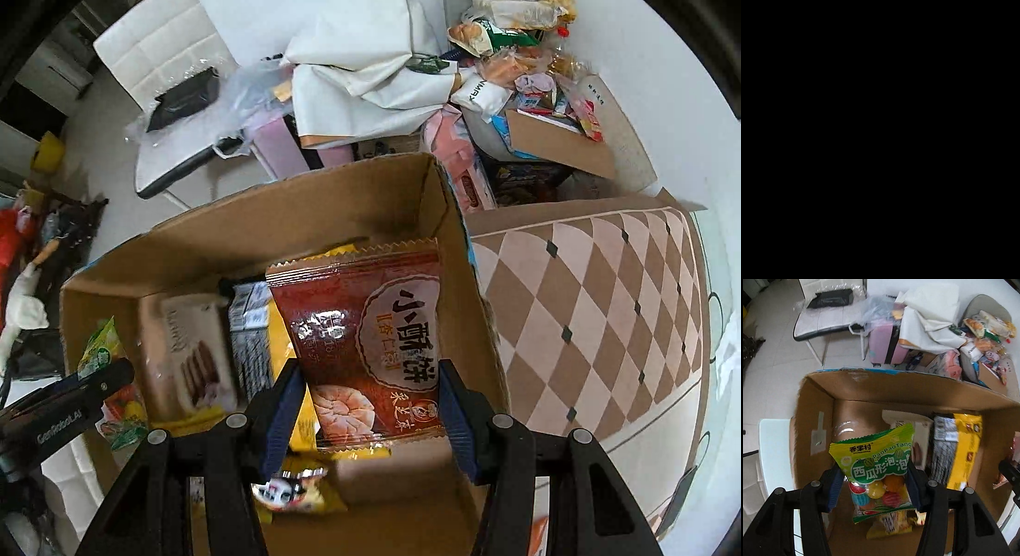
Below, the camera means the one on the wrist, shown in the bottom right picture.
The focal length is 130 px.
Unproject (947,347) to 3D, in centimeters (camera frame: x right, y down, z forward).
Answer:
(38.1, -40.4, 60.2)

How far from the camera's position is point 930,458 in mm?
192

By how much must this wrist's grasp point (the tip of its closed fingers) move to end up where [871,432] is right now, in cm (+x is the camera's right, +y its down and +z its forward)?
(-0.8, -1.7, 8.1)

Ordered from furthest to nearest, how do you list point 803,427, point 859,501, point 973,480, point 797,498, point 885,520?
point 973,480 > point 885,520 > point 803,427 > point 859,501 > point 797,498

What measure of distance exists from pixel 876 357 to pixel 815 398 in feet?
2.501

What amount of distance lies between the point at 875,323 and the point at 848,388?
52.6 cm

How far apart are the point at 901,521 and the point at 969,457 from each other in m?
0.156

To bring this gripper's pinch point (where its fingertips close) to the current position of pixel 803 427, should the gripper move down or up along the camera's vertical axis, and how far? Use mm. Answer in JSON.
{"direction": "up", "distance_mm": 32}

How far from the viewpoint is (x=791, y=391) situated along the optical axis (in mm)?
887

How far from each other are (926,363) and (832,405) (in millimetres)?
879

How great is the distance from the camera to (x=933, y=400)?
18.3 cm

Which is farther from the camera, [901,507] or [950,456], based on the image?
[950,456]

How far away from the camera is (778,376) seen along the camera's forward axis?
0.879 metres

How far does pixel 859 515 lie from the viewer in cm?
9.3

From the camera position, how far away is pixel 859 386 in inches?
5.57

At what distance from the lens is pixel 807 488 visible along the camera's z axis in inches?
2.37

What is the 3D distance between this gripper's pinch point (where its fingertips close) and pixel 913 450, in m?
0.079

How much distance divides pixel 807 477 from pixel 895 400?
0.158 metres

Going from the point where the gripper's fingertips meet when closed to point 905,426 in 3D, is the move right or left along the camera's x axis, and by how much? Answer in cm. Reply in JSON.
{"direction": "right", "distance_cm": 2.9}

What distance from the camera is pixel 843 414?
0.206 metres

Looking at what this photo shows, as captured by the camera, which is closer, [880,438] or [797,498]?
[797,498]

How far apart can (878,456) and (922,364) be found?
3.115 ft

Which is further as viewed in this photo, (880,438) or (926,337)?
(926,337)

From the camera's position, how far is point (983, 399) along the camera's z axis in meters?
0.149

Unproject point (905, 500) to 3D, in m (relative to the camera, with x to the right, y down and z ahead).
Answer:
(0.022, 0.071, 0.096)

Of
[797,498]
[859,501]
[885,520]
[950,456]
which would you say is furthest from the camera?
[950,456]

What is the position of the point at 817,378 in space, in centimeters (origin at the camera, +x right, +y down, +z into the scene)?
(-6.1, -3.8, 11.2)
